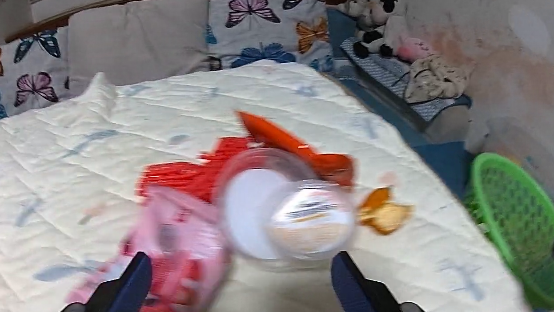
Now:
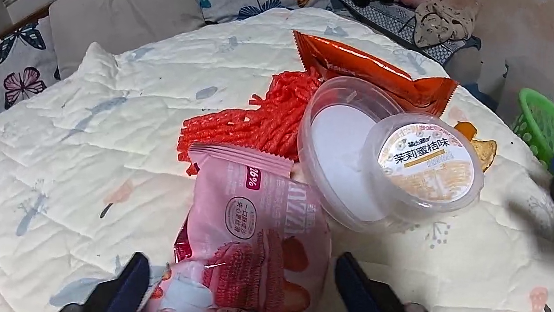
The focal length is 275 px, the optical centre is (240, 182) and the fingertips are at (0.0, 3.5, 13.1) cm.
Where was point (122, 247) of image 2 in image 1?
[91, 247]
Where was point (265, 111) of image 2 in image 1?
[206, 166]
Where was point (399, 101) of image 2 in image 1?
[312, 169]
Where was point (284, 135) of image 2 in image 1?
[211, 188]
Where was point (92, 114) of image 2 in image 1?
[88, 140]
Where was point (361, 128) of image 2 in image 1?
[270, 189]
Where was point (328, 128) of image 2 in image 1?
[242, 186]
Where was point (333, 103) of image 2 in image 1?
[255, 166]
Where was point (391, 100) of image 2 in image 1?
[304, 168]
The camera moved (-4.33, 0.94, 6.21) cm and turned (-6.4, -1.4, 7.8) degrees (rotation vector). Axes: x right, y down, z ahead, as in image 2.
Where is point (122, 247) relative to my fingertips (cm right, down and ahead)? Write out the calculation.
Same point in image 1: (91, 247)
Lens distortion: too large to triangulate
Estimated depth: about 15.7 cm
Right of the camera: about -7.3 cm
Down from the camera: about 4.0 cm
From the fingertips = (right, down, depth) - fingertips = (-7.3, 4.0, 15.7) - (0.0, 3.5, 13.1) = (-7.3, 0.5, 2.6) cm
Is that point where the fingertips would close? no
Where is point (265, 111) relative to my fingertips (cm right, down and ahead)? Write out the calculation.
Same point in image 1: (206, 166)
Lens distortion: small
Without the rotation = (206, 166) rotated by (6.4, 1.4, -7.8) degrees = (208, 139)
Shift in x = 208 - 265 = -57 px
Pixels from centre = 208 - 240 = -32 px
Depth = (focal length * move right - pixels from centre * move ahead) / shift = (275 * (-4.33) - (-32) * 6.21) / (-57) = (-1190.75 - (-198.72)) / (-57) = -992.03 / (-57) = 17.4 cm
Right of the camera = (x - centre x) * depth / focal length = (265 - 240) * 17.4 / 275 = 1.6 cm
Down from the camera = (y - centre y) * depth / focal length = (111 - 182) * 17.4 / 275 = -4.5 cm
From the fingertips = (right, down, depth) - fingertips = (1.6, -4.5, 17.4) - (0.0, 3.5, 13.1) = (1.6, -8.0, 4.3) cm
Is that point where the fingertips would close? no
